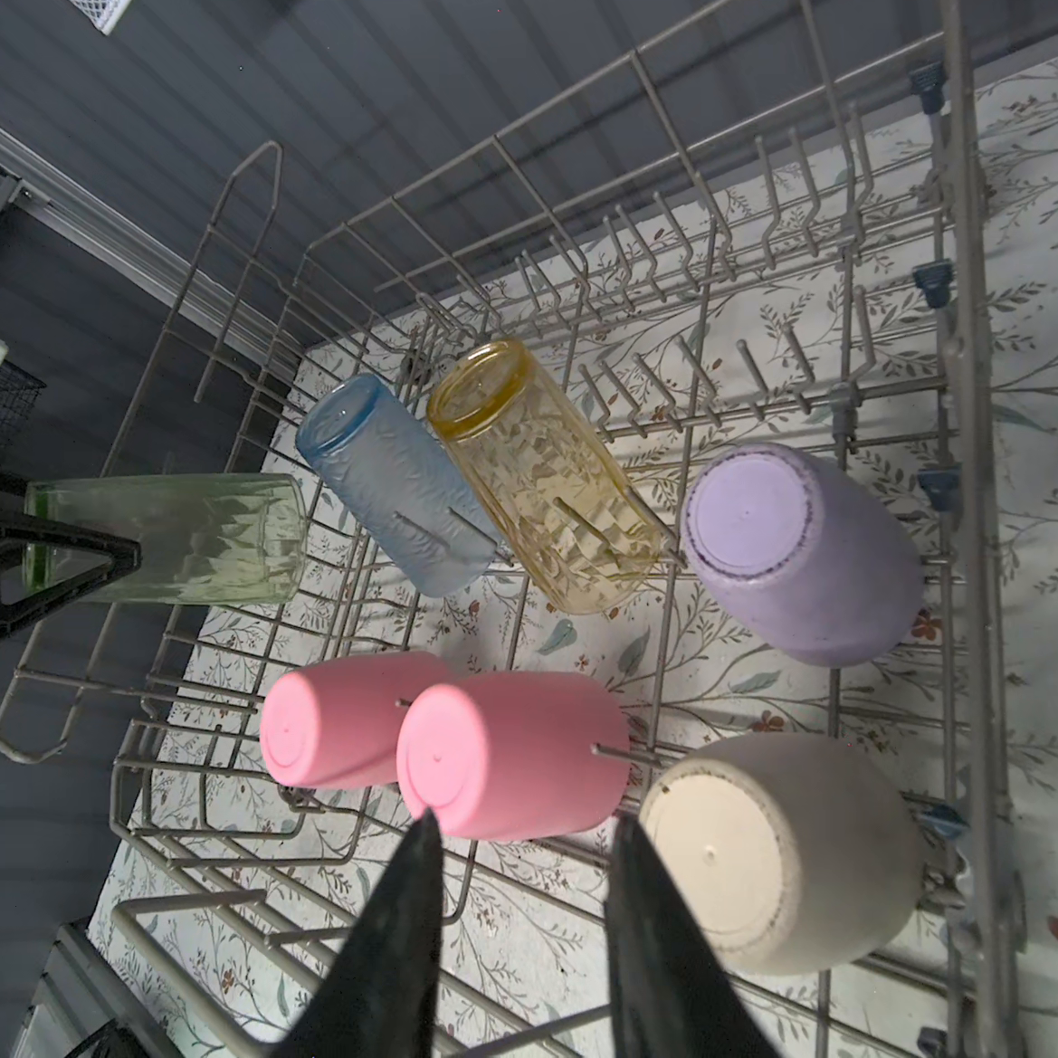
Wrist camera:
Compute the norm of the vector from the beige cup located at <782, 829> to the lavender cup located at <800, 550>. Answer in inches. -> ~3.2 in.
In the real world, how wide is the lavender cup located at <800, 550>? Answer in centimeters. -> ~6.2 cm.
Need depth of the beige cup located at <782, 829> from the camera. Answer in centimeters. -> ~17.5 cm.
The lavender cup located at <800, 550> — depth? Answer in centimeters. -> ~20.4 cm.
